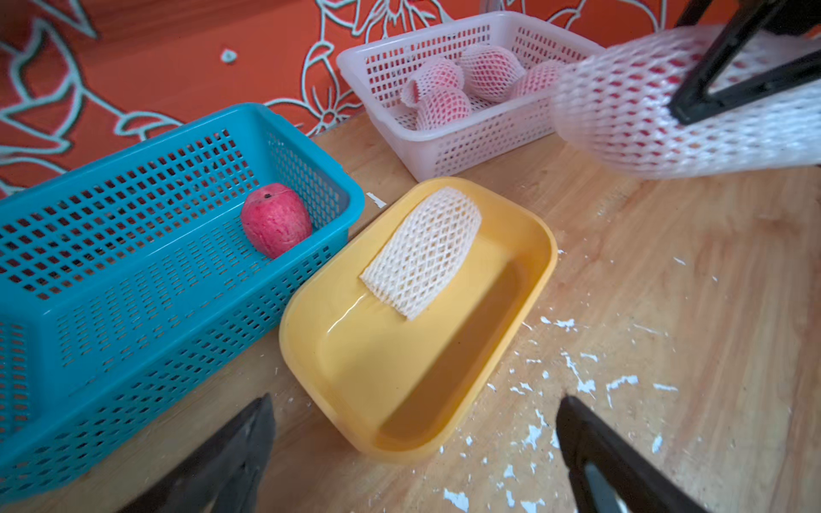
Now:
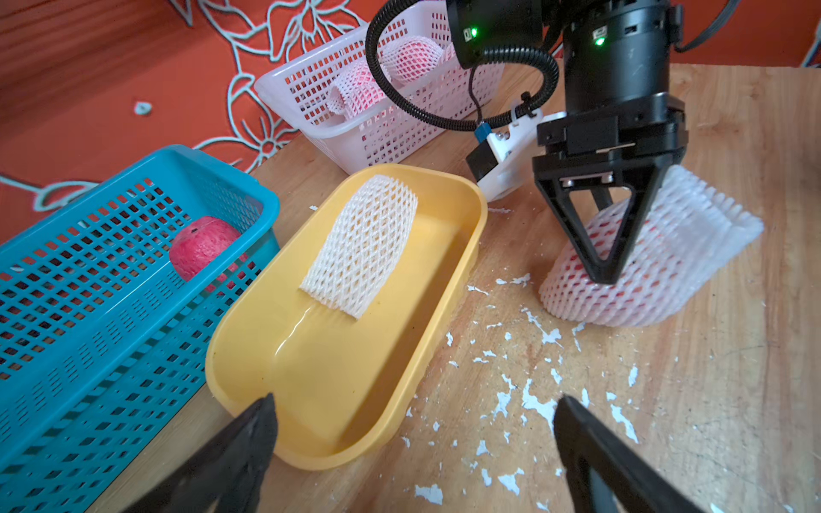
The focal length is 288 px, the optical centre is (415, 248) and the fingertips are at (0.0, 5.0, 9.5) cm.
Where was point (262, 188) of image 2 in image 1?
[348, 178]
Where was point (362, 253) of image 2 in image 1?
[427, 261]
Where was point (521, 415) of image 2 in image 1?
[548, 452]
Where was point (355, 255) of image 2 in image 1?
[420, 261]
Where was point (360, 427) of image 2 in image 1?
[408, 427]
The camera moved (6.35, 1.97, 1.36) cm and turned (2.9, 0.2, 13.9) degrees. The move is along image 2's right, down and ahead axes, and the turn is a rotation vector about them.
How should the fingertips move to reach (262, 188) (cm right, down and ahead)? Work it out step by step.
Match in image 1: (348, 178)
Lens distortion: small
Corrected for the turn = (348, 178) rotated by (-2.9, -0.2, -13.9) degrees = (335, 211)
Parallax in x = 335 - 262 = 73 px
Pixels from centre = 335 - 415 = -80 px
Depth = (focal length · move right - pixels from centre · move ahead) / parallax = (288 · 6.35 - (-80) · 1.36) / 73 = (1828.8 - (-108.8)) / 73 = 1937.6 / 73 = 26.5 cm
Right of the camera ≈ -14.0 cm
Down from the camera ≈ -5.2 cm
From the fingertips = (right, down, depth) - fingertips = (-14.0, -5.2, 26.5) - (0.0, 5.0, 9.5) = (-14.0, -10.2, 17.0) cm
If I closed now, would that point be between the fingertips? no
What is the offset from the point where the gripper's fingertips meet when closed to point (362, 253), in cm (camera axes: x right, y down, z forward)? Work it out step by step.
Match in image 1: (427, 261)
Lens distortion: small
Corrected for the turn = (427, 261) rotated by (-2.9, -0.2, -13.9) degrees = (431, 272)
Parallax in x = 431 - 362 = 69 px
Pixels from centre = 431 - 415 = 16 px
Depth = (focal length · move right - pixels from centre · move ahead) / parallax = (288 · 6.35 - 16 · 1.36) / 69 = (1828.8 - 21.76) / 69 = 1807.04 / 69 = 26.2 cm
Right of the camera = (x - centre x) · depth / focal length = (362 - 415) · 26.2 / 288 = -4.8 cm
Down from the camera = (y - centre y) · depth / focal length = (253 - 248) · 26.2 / 288 = 0.5 cm
From the fingertips = (right, down, depth) - fingertips = (-4.8, 0.5, 26.2) - (0.0, 5.0, 9.5) = (-4.8, -4.5, 16.7) cm
If I closed now, would that point be between the fingertips? no
